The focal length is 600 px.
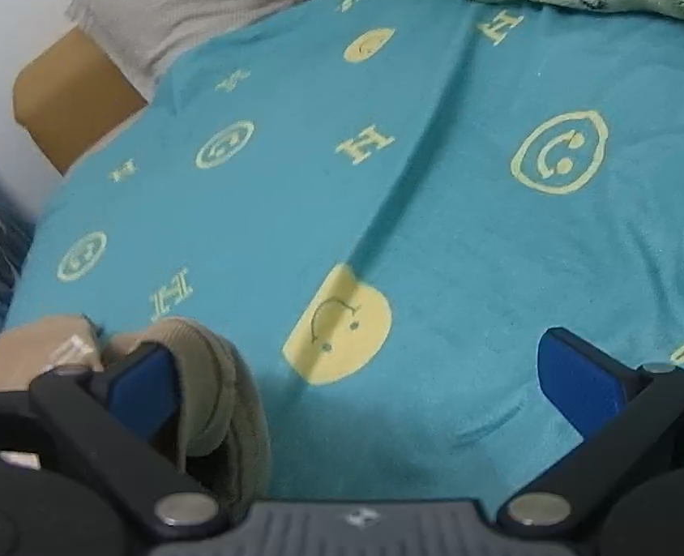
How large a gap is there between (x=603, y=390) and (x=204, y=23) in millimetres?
893

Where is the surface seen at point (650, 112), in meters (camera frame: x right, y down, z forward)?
(0.198, -0.101, 0.340)

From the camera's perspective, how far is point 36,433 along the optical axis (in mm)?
85

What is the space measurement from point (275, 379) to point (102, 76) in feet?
2.755

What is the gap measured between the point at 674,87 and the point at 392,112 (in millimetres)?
239

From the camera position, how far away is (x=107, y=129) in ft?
3.287

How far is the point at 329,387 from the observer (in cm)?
31.2

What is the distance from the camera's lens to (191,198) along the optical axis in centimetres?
57.5

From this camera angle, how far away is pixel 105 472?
6.7cm

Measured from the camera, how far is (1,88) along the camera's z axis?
1074 millimetres

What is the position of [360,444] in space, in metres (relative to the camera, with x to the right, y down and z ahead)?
(0.008, 0.079, 0.278)

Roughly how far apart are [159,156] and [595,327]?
597mm

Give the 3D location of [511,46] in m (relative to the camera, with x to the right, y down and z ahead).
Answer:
(0.148, -0.199, 0.483)

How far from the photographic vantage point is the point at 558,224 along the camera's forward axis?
1.084 feet

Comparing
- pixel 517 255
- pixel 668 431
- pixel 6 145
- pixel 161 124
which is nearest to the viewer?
pixel 668 431

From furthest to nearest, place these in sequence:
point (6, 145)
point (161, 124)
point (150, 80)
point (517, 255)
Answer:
point (6, 145), point (150, 80), point (161, 124), point (517, 255)

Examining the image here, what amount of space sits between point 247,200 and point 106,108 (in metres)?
0.619

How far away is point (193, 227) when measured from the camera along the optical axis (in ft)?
1.736

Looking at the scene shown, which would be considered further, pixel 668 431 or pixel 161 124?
pixel 161 124

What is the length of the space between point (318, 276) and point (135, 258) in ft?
0.792

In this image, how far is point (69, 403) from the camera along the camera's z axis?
8.3 centimetres

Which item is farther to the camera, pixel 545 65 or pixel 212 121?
pixel 212 121
